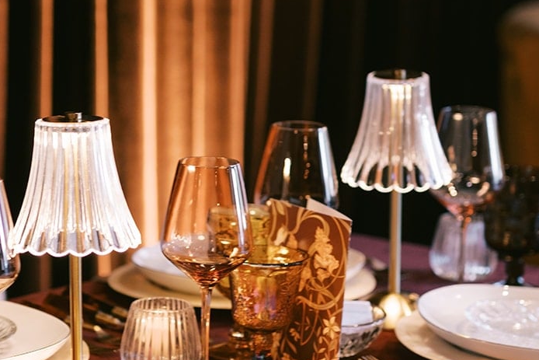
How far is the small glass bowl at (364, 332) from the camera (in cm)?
145.2
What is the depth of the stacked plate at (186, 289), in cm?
168.1
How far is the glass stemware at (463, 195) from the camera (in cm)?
171.5
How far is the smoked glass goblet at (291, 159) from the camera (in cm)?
153.4
